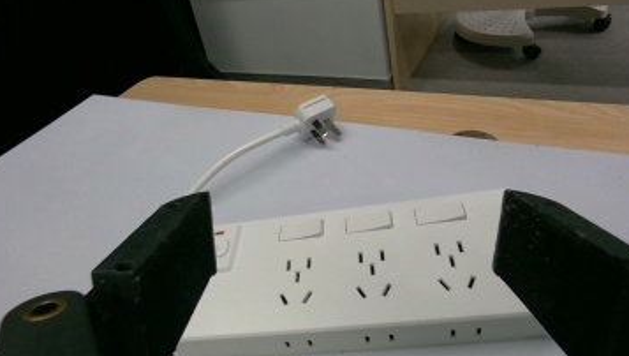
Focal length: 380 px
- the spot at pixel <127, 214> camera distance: 35.0 cm
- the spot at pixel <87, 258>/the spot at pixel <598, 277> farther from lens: the spot at pixel <87, 258>
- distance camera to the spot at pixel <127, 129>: 48.0 cm
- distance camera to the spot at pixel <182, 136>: 43.5 cm
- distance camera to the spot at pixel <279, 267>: 23.2 cm
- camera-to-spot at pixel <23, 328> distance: 5.5 cm
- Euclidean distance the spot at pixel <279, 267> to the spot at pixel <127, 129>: 34.5 cm
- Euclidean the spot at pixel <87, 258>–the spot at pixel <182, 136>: 16.8 cm
